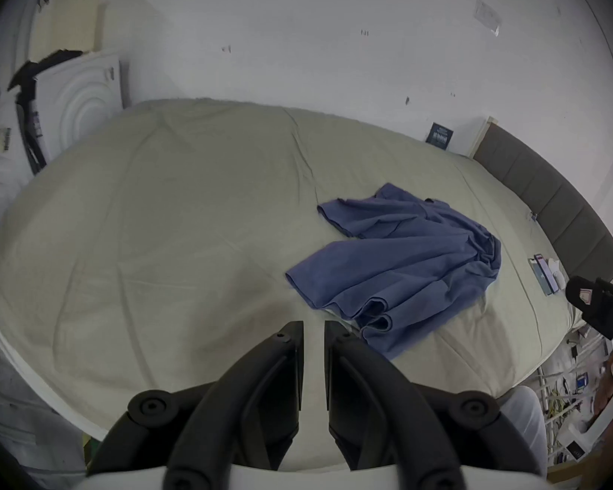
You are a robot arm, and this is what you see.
The camera sees the spot at pixel [173, 389] at a depth of 147 mm.
Along the optical axis, the spot at pixel [292, 172] is offset behind the spot at pixel [408, 231] by 74 mm.
Comparing the spot at pixel [363, 132] and the spot at pixel [436, 145], the more distant object is the spot at pixel [436, 145].
Relative to the camera, the spot at pixel [205, 162] sits at a depth of 381 mm.
